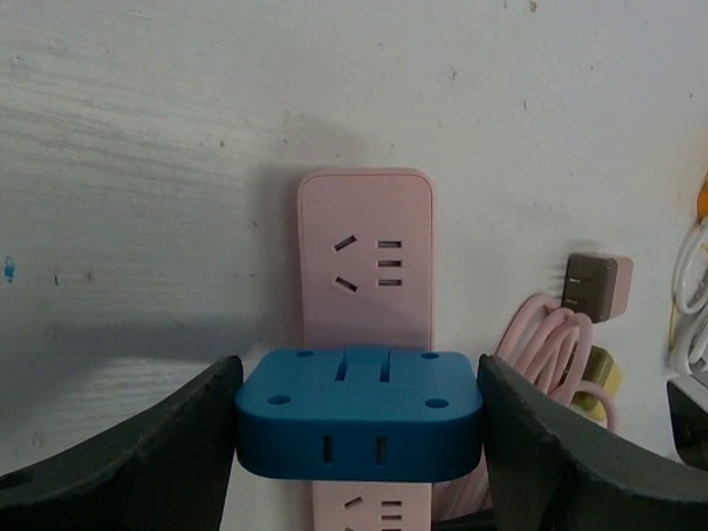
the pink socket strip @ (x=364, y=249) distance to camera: 0.169 m.
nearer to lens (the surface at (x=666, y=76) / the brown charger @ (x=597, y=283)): The brown charger @ (x=597, y=283).
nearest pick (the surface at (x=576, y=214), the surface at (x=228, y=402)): The surface at (x=228, y=402).
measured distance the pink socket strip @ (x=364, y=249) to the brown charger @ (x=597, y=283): 0.206 m.
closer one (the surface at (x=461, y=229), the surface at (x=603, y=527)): The surface at (x=603, y=527).
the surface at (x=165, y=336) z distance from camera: 0.168 m.
